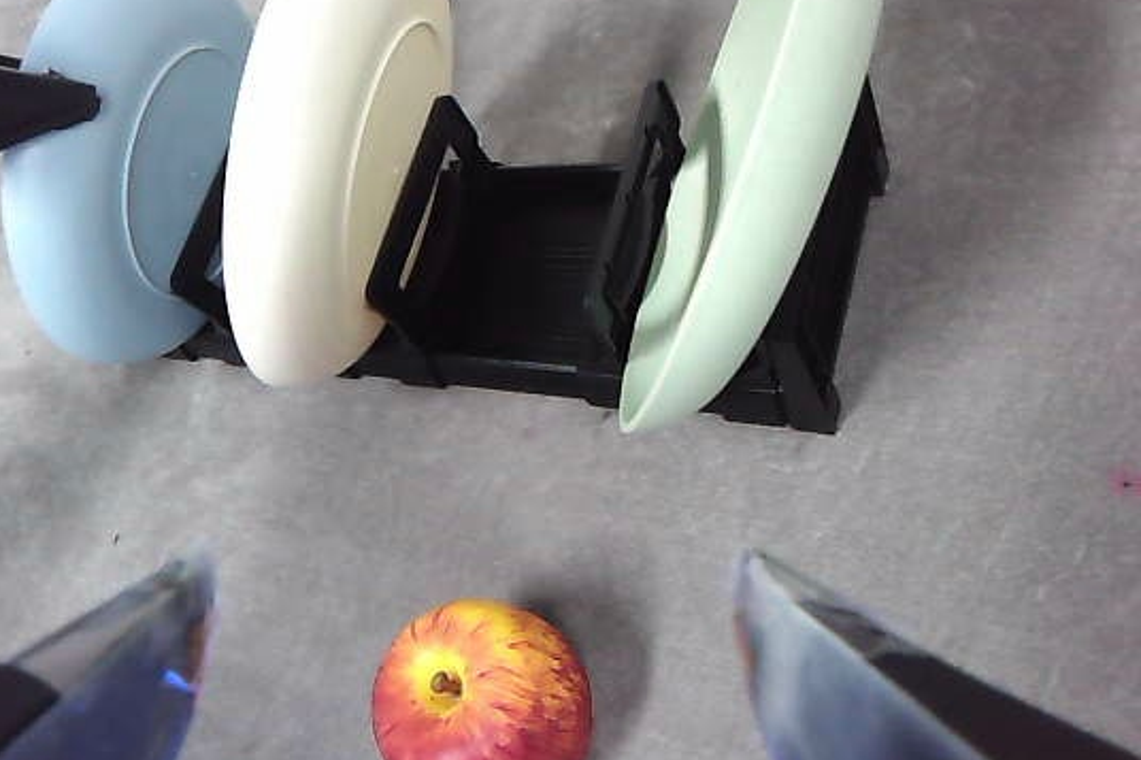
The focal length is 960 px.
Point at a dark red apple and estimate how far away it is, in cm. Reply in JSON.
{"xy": [482, 709], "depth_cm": 31.2}
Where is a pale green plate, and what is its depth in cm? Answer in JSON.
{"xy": [769, 137], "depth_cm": 22.6}
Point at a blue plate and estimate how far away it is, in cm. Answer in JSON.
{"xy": [130, 160], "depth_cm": 42.0}
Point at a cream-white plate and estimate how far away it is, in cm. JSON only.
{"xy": [337, 120], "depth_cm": 32.3}
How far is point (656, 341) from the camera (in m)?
0.38
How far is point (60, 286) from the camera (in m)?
0.41
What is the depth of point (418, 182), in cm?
41.4
